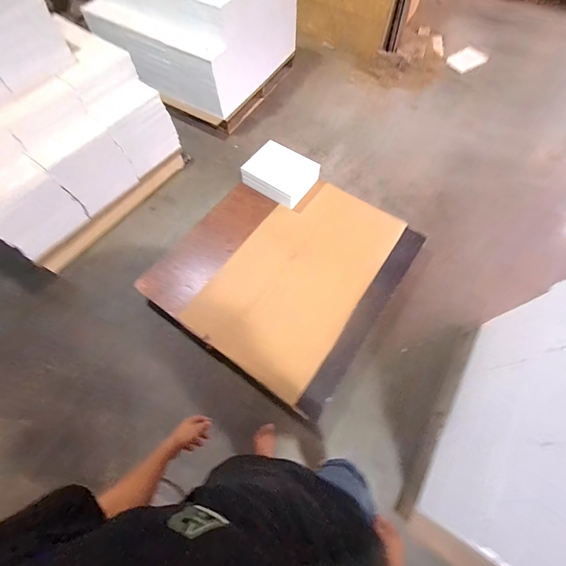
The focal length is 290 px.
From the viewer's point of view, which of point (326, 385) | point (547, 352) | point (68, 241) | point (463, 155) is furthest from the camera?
point (463, 155)

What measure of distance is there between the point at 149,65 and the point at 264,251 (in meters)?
1.230

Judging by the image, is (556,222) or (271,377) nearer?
(271,377)

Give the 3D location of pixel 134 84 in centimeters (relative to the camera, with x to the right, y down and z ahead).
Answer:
(-80.0, -106.9, 155.1)

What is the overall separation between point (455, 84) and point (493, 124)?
0.475 meters

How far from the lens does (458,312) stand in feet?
5.214

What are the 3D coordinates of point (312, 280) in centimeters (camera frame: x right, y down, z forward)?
(15.8, -1.5, 155.2)

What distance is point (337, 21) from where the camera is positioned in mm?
2141

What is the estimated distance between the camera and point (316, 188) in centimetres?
176.2

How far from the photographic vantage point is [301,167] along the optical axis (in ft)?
5.692

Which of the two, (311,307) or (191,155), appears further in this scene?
(191,155)

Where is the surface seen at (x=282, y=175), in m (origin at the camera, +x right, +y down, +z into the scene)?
(-0.003, -0.649, 1.729)

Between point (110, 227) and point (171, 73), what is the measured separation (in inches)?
38.76

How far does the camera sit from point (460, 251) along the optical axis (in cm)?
179.0

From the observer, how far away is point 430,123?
2.024 metres

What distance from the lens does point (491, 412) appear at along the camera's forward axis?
0.978 meters

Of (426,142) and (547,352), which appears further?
(426,142)

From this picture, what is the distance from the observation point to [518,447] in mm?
808

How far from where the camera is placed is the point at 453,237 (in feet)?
5.974

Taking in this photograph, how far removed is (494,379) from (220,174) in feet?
6.365

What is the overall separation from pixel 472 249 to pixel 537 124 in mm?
975

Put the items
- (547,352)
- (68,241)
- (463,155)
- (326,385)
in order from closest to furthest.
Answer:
(547,352) < (326,385) < (68,241) < (463,155)

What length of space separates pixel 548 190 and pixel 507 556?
6.420 ft
